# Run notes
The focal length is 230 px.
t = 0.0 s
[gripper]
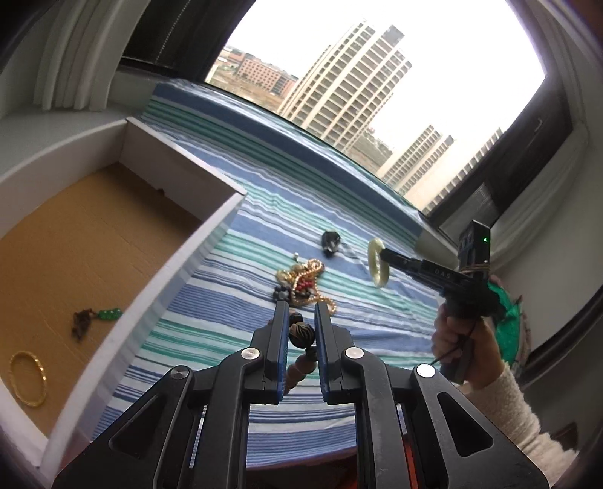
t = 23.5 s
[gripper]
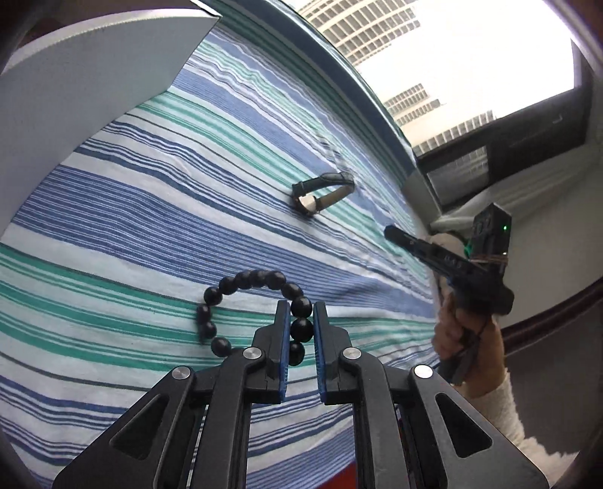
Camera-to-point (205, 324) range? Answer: About 140 millimeters
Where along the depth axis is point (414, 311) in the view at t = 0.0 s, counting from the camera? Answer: About 662 millimeters
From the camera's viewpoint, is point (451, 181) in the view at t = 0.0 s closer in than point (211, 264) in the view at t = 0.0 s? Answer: No
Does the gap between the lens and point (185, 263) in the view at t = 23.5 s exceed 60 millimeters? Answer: Yes
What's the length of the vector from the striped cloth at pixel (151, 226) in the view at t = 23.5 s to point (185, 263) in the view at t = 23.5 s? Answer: About 36 millimeters
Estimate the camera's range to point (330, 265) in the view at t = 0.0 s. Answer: About 561 millimeters
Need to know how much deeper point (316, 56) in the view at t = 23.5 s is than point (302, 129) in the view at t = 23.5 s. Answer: About 63 millimeters
